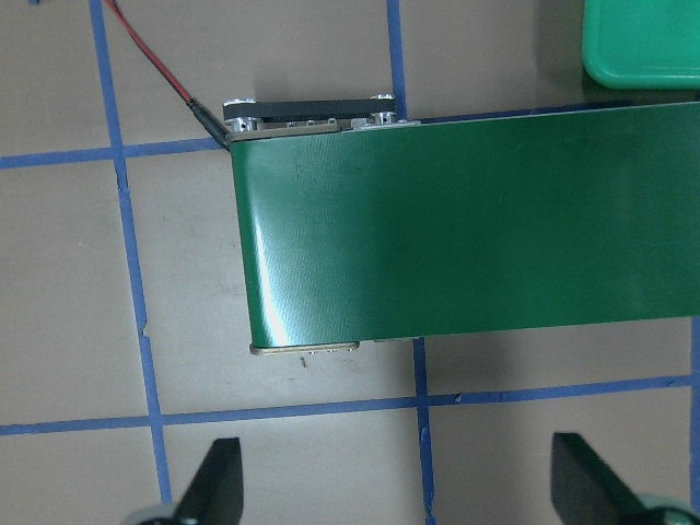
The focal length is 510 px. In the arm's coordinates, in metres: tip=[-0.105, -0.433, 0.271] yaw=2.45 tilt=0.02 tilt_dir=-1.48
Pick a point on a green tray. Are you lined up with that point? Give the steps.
Green tray: pixel (640, 43)
Spot straight below the gripper: (376, 315)
Offset right in the picture ≈ 0.215 m
Offset up in the picture ≈ 0.203 m
Picture right, in the arm's axes = (cos(yaw), sin(yaw)) = (cos(2.45), sin(2.45)) = (-0.770, 0.638)
Picture up, in the arm's axes = (-sin(yaw), cos(yaw)) = (-0.638, -0.770)
Move = offset right * picture right + offset up * picture up = 0.215 * (-0.770, 0.638) + 0.203 * (-0.638, -0.770) = (-0.295, -0.019) m
Target = tip + move = (-0.105, -0.433) + (-0.295, -0.019) = (-0.400, -0.452) m
Length of the move = sqrt((-0.295)^2 + (-0.019)^2) = 0.296 m
Lined up (within 0.02 m)? 0.296 >= 0.02, so no
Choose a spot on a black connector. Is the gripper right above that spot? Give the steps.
Black connector: pixel (212, 125)
Spot straight below the gripper: (376, 315)
Offset right in the picture ≈ -0.129 m
Offset up in the picture ≈ 0.149 m
Picture right, in the arm's axes = (cos(yaw), sin(yaw)) = (cos(2.45), sin(2.45)) = (-0.770, 0.638)
Picture up, in the arm's axes = (-sin(yaw), cos(yaw)) = (-0.638, -0.770)
Move = offset right * picture right + offset up * picture up = -0.129 * (-0.770, 0.638) + 0.149 * (-0.638, -0.770) = (0.004, -0.197) m
Target = tip + move = (-0.105, -0.433) + (0.004, -0.197) = (-0.101, -0.630) m
Length of the move = sqrt(0.004^2 + (-0.197)^2) = 0.197 m
Lined up (within 0.02 m)? 0.197 >= 0.02, so no
